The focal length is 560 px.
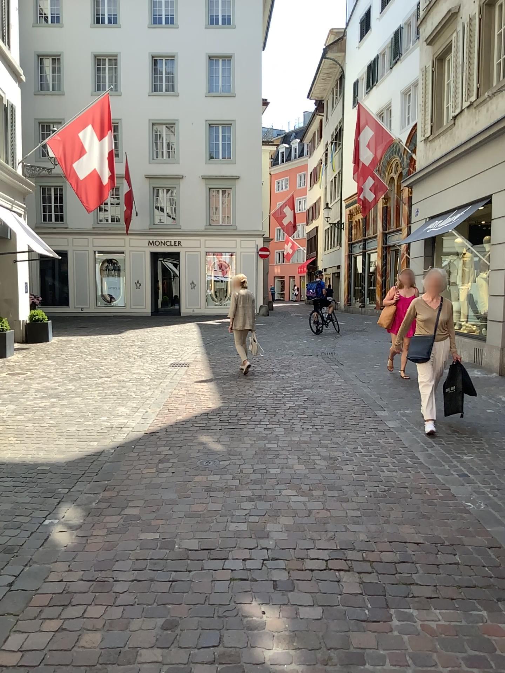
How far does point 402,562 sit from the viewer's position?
3.05m

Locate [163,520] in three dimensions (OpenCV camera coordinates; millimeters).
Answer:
(-571, 1174, 3537)

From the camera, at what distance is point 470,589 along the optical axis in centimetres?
281

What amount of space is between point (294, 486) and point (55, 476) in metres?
1.87

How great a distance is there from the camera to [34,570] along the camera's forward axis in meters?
2.98

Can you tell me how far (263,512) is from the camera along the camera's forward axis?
364 centimetres

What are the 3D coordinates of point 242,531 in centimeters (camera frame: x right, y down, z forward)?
(-7, 118, 338)

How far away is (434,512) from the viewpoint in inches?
147

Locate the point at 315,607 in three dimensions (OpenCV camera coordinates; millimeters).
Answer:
(289, 1272, 2613)

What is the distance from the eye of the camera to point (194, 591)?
274 cm

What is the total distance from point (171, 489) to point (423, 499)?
1.79m

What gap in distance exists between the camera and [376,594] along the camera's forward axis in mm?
2732

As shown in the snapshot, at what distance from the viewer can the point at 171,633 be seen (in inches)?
95.6

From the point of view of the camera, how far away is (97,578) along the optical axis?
9.46 feet
